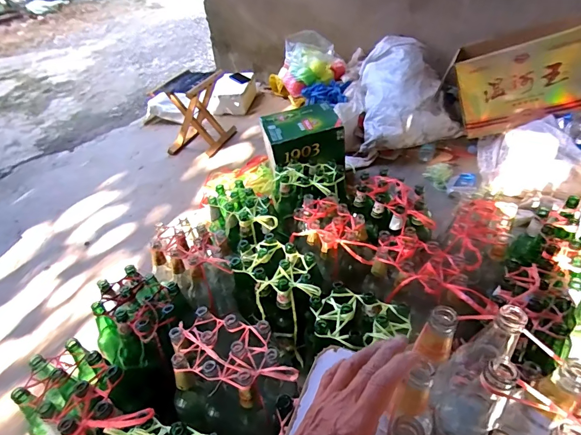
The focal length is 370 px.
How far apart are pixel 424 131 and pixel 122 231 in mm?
1236

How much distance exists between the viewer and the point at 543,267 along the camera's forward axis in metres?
0.796

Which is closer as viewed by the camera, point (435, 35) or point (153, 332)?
point (153, 332)

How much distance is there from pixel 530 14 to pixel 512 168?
68.8 cm

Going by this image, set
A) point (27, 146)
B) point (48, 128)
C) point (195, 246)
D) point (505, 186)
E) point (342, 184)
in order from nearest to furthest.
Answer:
1. point (195, 246)
2. point (342, 184)
3. point (505, 186)
4. point (27, 146)
5. point (48, 128)

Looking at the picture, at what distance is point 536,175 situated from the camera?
122.9cm

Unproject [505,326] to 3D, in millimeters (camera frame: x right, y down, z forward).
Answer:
(222, 113, 382)

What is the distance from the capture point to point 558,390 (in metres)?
0.351

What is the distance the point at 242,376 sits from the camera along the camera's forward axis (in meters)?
0.622

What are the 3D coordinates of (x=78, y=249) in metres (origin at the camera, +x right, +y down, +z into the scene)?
(-0.779, 0.117, 1.337)

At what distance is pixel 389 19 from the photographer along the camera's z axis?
5.944 ft

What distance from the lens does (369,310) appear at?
2.444 feet

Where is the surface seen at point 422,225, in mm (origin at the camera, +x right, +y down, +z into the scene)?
(351, 24, 994)

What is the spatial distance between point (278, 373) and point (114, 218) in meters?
1.094

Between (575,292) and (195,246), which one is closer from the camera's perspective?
(575,292)

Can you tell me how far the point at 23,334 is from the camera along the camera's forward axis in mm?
1055

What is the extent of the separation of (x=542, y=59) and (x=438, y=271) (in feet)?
2.980

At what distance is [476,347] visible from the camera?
17.29 inches

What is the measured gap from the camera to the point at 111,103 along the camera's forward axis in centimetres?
256.2

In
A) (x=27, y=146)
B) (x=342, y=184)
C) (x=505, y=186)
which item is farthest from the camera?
(x=27, y=146)

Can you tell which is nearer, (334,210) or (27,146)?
(334,210)

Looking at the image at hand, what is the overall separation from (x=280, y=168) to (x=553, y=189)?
867mm

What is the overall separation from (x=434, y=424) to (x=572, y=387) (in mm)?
147
